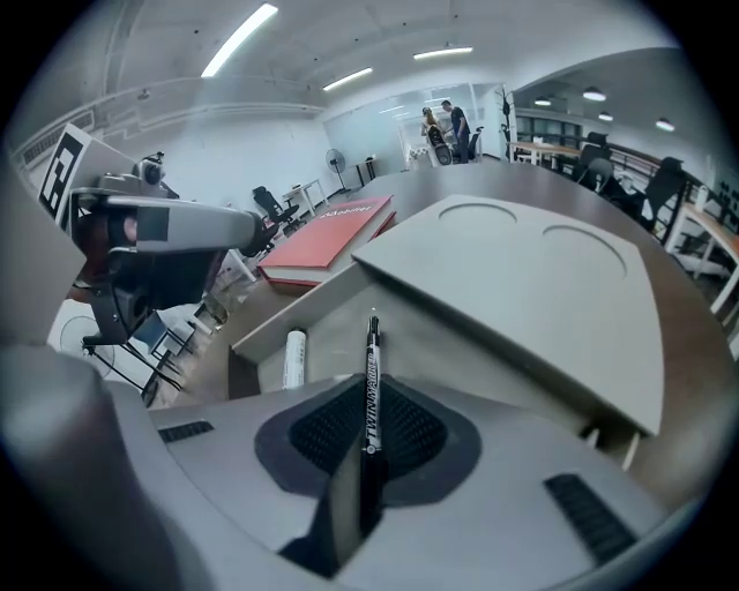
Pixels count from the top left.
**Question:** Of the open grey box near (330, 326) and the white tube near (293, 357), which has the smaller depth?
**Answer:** The white tube is nearer.

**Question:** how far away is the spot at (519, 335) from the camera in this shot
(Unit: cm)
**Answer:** 6.7 centimetres.

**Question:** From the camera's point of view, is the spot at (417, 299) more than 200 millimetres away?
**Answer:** No

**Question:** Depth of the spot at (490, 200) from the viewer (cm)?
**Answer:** 17.4 centimetres from the camera.

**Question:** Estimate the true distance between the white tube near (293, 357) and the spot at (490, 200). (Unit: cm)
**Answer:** Straight line: 27.0 centimetres.

